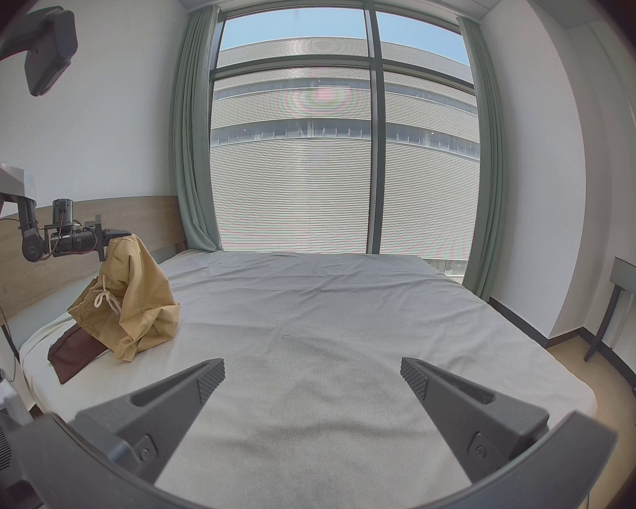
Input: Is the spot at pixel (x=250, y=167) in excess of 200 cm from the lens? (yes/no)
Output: no
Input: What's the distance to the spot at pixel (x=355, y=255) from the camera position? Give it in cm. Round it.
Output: 142 cm
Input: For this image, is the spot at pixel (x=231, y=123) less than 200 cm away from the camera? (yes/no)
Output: yes
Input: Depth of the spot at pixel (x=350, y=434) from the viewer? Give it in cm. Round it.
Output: 24 cm
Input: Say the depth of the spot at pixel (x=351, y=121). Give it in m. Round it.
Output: 1.36 m
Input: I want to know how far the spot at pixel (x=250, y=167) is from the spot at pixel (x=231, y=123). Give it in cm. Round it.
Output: 43 cm
